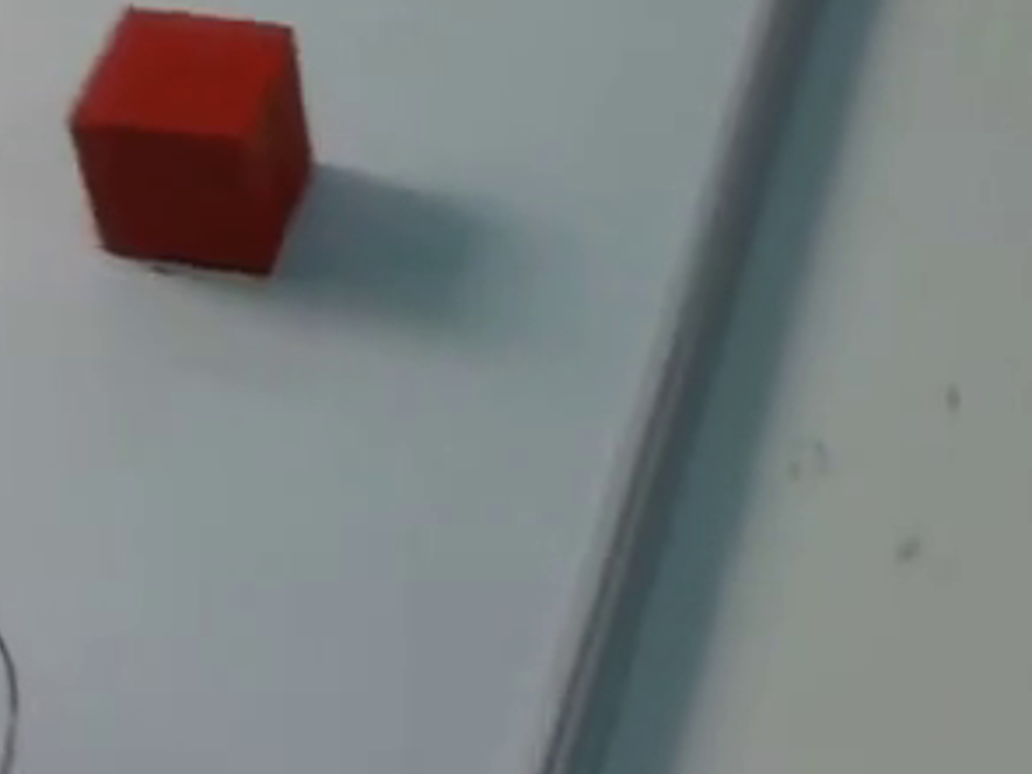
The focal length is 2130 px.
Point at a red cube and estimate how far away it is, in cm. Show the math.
Pixel: (190, 131)
Opposite edges: (176, 260), (205, 20)
Apparent span = sqrt((205 - 176)^2 + (260 - 20)^2) = 242 px
Real span ≈ 6.6 cm
Distance = focal length * real span / apparent span = 2130 * 6.6 / 242 = 58.1 cm
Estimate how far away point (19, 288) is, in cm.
59.8
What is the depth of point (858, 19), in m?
0.666
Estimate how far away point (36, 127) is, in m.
0.646
